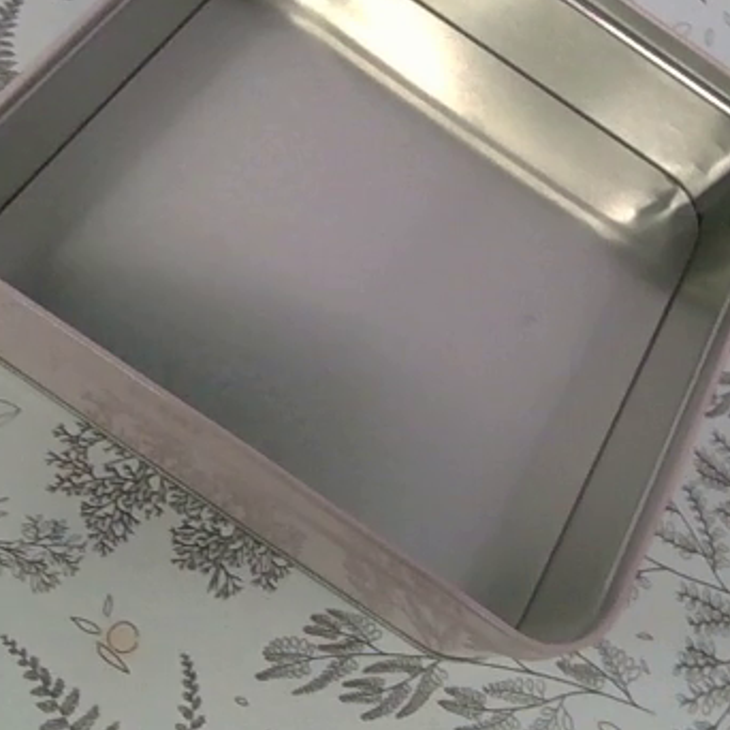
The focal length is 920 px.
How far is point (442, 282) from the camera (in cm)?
28.8
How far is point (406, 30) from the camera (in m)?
0.317
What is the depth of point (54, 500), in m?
0.232
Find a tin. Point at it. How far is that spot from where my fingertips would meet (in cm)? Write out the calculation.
Where the fingertips would meet: at (385, 607), depth ≈ 9.5 cm
Tin: at (99, 105), depth ≈ 27.3 cm
Ahead = object depth - fingertip depth = 27.3 - 9.5 = 17.8 cm
Right of the fingertips ≈ -8.2 cm
Down from the fingertips ≈ -8.6 cm
Total distance = sqrt(ahead^2 + right^2 + down^2) = sqrt(17.8^2 + (-8.2)^2 + (-8.6)^2) = 21.4 cm
